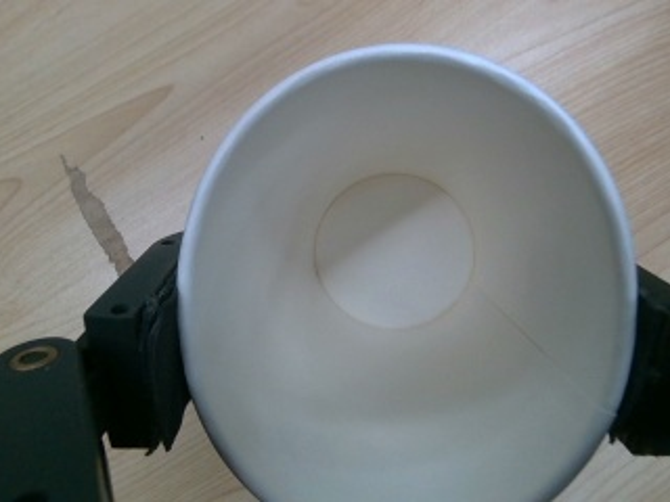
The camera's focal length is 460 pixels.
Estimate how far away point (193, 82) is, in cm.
18.7
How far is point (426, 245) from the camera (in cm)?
12.8
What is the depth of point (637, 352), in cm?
7.4
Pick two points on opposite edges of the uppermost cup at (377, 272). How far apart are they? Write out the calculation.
Real size ≈ 7.5 cm
Endpoints: (178, 274), (633, 270)
Size in pixels = √((633 - 178)² + (274 - 270)²) = 455 px
